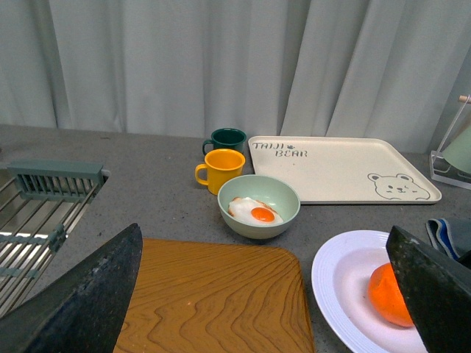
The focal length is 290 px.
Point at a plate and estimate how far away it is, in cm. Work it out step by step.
Pixel: (327, 169)
Edge pixels: (254, 169), (420, 172)
Span in the image = sqrt((420 - 254)**2 + (172 - 169)**2) = 166 px
Real span ~ 38.2 cm
Depth = focal length * real span / span in the image = 290 * 38.2 / 166 = 66.7 cm
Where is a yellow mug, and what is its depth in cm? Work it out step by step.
Pixel: (224, 163)
Edge pixels: (206, 185), (235, 150)
Span in the image = sqrt((235 - 206)**2 + (185 - 150)**2) = 45 px
Real span ~ 9.0 cm
Depth = focal length * real span / span in the image = 290 * 9.0 / 45 = 58.0 cm
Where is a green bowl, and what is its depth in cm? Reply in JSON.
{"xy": [268, 190], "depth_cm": 53.5}
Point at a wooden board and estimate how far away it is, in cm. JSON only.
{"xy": [204, 298], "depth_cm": 37.5}
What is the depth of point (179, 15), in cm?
62.2
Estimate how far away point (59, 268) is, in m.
0.418
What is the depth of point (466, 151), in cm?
60.1
